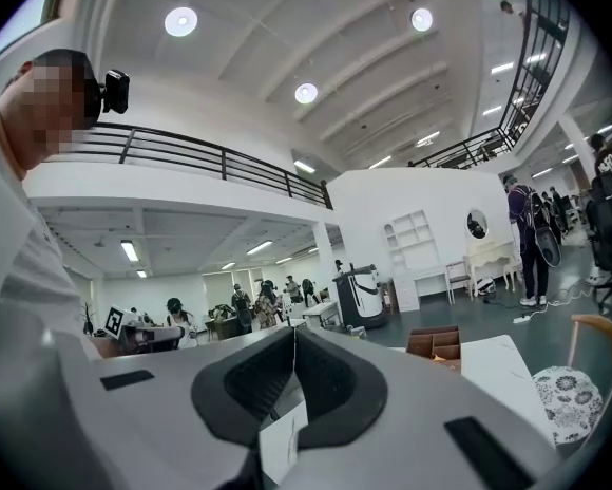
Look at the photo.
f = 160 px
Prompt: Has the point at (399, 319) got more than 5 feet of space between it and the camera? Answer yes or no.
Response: Yes

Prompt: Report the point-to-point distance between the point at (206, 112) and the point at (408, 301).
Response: About 18.2 feet

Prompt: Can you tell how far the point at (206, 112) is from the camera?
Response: About 7.8 feet

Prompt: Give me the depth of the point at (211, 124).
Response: About 8.0 feet

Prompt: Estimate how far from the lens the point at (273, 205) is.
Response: About 8.8 feet

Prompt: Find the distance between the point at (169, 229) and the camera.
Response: About 7.9 feet

